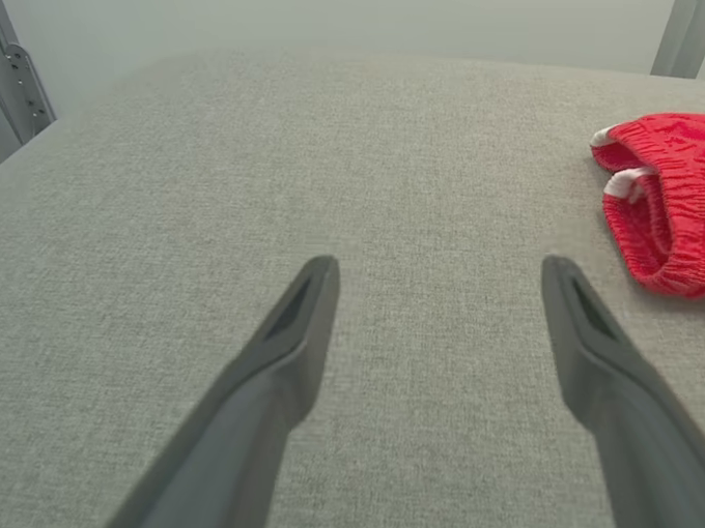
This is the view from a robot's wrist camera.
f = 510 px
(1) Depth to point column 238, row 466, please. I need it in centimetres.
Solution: From the viewpoint of this photo, point column 238, row 466 is 7.1 cm away.
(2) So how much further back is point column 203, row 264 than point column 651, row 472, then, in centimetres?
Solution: Along the optical axis, point column 203, row 264 is offset behind point column 651, row 472 by 18.7 cm.
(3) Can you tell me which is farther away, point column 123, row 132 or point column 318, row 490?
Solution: Of point column 123, row 132 and point column 318, row 490, the more remote from the camera is point column 123, row 132.
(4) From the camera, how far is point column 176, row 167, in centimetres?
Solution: The depth of point column 176, row 167 is 31.0 cm.
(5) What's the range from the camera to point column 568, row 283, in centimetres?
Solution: The z-distance from the camera to point column 568, row 283 is 8.9 cm.
